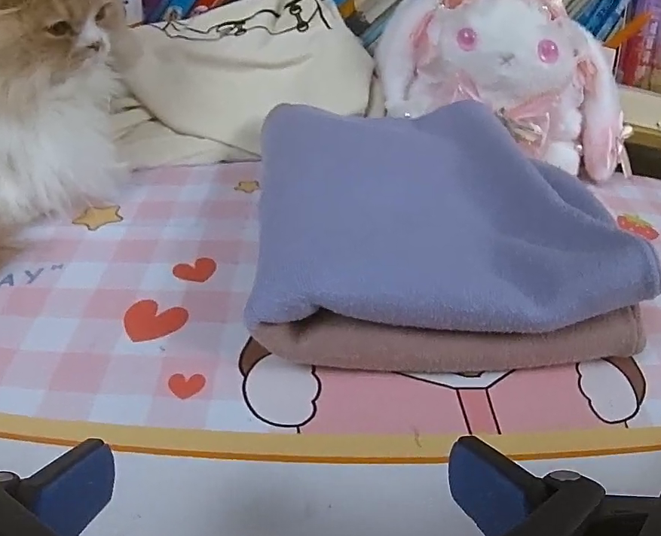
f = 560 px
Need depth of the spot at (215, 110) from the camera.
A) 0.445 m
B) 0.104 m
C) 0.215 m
A
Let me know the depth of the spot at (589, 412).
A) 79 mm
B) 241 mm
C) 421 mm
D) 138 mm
B
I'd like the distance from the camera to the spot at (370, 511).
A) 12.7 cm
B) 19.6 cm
B
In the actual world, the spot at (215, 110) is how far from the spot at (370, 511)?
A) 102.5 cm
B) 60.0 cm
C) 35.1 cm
C
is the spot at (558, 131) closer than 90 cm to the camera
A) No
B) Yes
B
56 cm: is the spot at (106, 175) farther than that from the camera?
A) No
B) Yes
A
